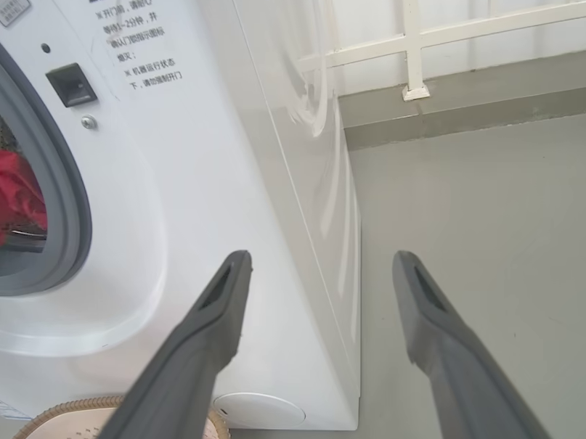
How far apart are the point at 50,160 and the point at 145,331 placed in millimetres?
170

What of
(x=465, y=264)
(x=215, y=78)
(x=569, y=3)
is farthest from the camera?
(x=569, y=3)

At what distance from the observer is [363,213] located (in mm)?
806

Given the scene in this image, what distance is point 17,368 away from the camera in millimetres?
433

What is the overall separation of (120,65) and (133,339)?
26.3cm

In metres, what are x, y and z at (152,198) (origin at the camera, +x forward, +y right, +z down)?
(0.242, -0.094, -0.014)

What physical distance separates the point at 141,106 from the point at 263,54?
9.2cm

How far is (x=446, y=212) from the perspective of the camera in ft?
2.42

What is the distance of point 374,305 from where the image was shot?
59.7cm

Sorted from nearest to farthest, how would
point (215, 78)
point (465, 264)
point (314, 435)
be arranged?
point (215, 78)
point (314, 435)
point (465, 264)

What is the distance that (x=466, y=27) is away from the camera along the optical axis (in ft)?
3.08

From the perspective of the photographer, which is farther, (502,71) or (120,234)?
(502,71)

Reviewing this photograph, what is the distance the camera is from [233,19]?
192 mm

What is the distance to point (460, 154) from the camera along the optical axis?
0.90 m

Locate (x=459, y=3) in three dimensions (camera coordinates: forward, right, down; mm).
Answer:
(949, 449, -586)

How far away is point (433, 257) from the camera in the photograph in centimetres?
64.6

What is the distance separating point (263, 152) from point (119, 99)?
0.08 metres

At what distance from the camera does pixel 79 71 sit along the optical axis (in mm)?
205

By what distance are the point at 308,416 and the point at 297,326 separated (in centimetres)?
18.2

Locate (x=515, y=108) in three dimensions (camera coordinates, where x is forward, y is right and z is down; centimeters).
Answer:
(91.0, 58.5, -29.4)

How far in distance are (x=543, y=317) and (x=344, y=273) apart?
12.38 inches

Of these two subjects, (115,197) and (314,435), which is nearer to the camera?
(115,197)

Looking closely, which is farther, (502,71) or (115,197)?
(502,71)
